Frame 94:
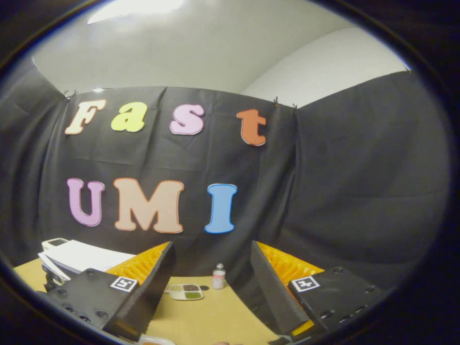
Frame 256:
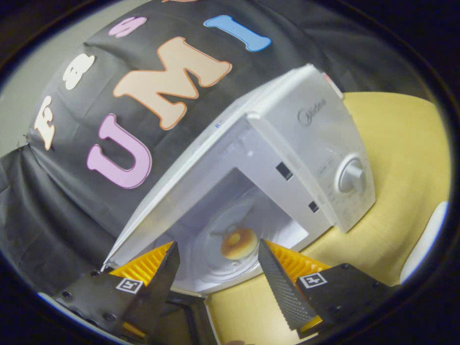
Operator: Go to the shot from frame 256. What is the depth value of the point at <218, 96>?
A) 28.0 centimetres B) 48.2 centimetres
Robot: B)
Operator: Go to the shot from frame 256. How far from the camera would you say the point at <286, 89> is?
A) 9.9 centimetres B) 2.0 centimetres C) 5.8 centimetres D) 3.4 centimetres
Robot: A)
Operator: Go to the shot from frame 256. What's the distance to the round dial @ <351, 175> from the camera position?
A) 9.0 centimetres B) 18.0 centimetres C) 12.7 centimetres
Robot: C)
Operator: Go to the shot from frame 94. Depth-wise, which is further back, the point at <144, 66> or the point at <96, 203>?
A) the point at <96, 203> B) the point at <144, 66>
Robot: B)
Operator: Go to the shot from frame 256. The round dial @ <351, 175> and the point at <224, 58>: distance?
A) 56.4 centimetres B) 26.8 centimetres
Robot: A)
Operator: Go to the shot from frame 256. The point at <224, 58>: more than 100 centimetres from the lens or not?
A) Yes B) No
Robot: B)
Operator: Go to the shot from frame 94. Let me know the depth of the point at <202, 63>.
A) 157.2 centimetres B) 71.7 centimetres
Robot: A)
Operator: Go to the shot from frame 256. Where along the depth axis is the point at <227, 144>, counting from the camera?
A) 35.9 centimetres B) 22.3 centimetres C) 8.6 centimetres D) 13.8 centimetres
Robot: D)
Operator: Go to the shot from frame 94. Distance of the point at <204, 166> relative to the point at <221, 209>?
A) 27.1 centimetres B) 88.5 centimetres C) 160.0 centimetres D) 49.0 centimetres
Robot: A)
